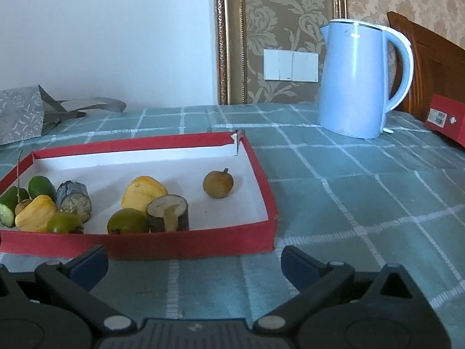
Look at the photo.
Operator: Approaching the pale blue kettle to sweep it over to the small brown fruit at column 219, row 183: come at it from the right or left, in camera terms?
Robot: right
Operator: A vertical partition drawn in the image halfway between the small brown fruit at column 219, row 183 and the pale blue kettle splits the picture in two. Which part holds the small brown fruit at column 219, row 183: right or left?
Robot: left
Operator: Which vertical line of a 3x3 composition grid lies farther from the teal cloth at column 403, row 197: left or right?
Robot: left
